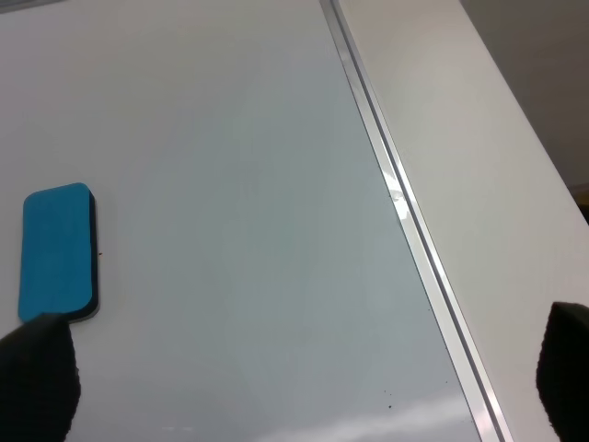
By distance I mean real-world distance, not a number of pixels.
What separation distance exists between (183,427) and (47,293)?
0.13 metres

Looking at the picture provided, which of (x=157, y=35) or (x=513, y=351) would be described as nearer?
(x=513, y=351)

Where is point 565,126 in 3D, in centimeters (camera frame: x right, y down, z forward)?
(48.8, -17.5, 100.3)

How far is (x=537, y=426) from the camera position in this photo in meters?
0.33

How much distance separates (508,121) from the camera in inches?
18.72

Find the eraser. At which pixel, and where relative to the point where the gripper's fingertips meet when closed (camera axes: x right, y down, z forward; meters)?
(56, 250), offset (-0.175, -0.012, 0.284)

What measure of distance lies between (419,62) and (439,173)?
0.14m

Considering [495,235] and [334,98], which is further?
[334,98]

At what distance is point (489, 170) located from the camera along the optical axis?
445 mm

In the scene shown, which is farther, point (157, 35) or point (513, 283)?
point (157, 35)

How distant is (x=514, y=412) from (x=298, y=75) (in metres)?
0.35

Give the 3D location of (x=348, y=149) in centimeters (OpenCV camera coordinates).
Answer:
(4.7, -6.4, 47.1)

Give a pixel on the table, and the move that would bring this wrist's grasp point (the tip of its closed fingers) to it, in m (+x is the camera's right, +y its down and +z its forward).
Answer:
(489,166), offset (0.153, -0.077, 0.329)

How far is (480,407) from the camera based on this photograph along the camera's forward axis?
0.34 meters

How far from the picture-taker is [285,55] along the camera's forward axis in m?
0.55

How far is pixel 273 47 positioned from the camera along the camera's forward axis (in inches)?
22.15

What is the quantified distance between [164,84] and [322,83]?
0.505 ft

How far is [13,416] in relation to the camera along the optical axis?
0.10 meters

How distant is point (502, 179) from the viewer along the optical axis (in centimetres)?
43.9
